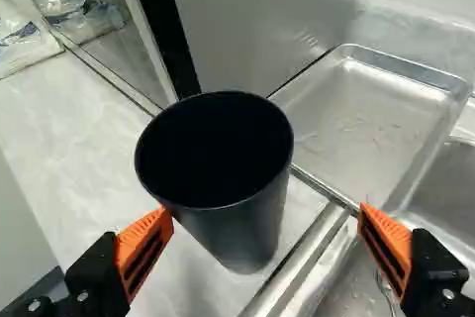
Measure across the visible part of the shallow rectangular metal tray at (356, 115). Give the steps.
True span: about 22.4 cm
Opposite edges: (290, 81), (433, 156)
Apparent span = sqrt((433 - 290)^2 + (156 - 81)^2) = 161 px
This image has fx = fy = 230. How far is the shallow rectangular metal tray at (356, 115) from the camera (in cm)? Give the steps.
Depth = focal length * true span / apparent span = 230 * 22.4 / 161 = 32.0 cm
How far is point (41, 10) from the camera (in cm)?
40.0
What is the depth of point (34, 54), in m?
0.455
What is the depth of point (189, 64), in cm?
22.2
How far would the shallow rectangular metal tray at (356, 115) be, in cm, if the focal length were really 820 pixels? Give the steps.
Depth = focal length * true span / apparent span = 820 * 22.4 / 161 = 114.1 cm
